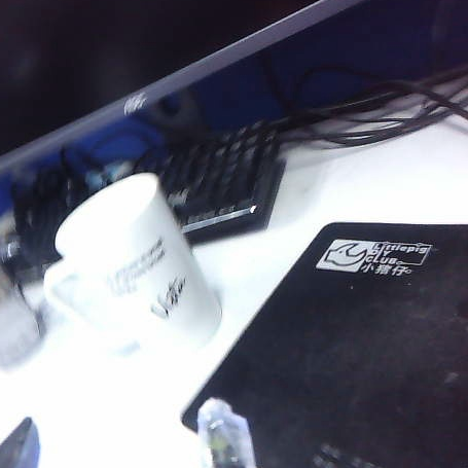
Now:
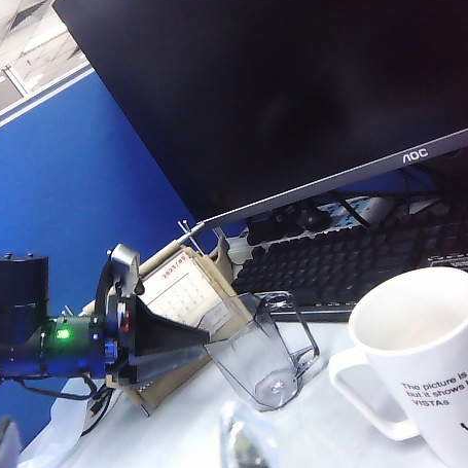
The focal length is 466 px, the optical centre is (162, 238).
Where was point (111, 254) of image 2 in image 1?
out of view
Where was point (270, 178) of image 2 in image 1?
[12, 133]
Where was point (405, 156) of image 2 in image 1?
[128, 102]
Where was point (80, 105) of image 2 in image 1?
out of view
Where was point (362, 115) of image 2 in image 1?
[85, 65]
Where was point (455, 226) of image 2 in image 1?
[174, 172]
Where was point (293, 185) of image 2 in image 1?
[36, 140]
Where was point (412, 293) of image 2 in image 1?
[114, 205]
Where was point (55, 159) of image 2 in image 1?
out of view
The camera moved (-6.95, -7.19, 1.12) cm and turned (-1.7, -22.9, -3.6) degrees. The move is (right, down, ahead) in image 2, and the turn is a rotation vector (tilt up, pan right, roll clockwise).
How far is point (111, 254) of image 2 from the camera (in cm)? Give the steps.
Match in image 1: out of view, so can't triangulate
Estimated depth: about 48.3 cm
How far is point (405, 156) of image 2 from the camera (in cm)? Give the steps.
Match in image 1: (128, 102)
Lens distortion: small
With the camera's turn undone = (128, 102) rotated by (1.7, 22.9, 3.6) degrees = (330, 83)
Shift in x = 330 - 405 = -75 px
Pixels from centre = 330 - 162 = 168 px
Depth = (focal length * move right - pixels from centre * move ahead) / shift = (466 * (-6.95) - 168 * 1.12) / (-75) = (-3238.7 - 188.16) / (-75) = -3426.86 / (-75) = 45.7 cm
